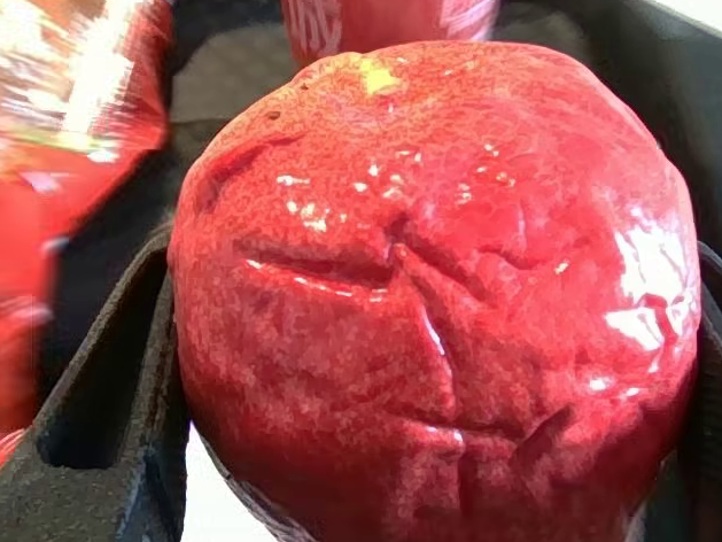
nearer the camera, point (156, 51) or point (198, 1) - point (156, 51)
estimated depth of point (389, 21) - 20 cm
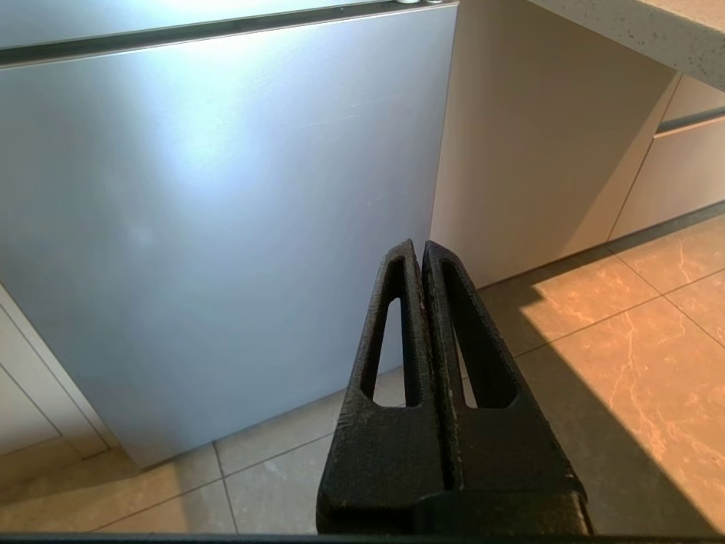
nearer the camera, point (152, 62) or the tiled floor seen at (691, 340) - point (152, 62)
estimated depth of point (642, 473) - 93 cm
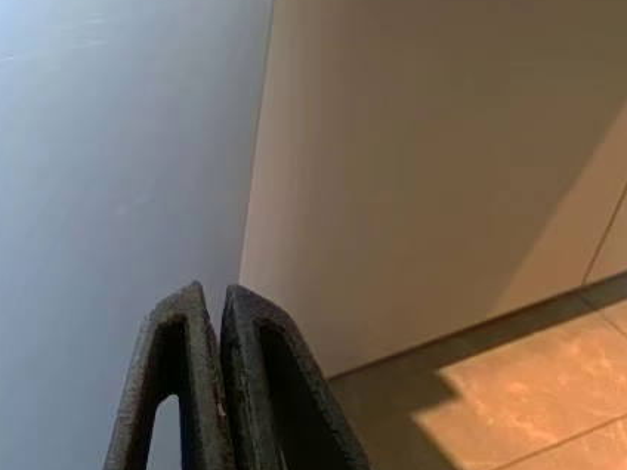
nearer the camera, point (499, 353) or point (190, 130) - point (190, 130)
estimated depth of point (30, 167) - 67 cm
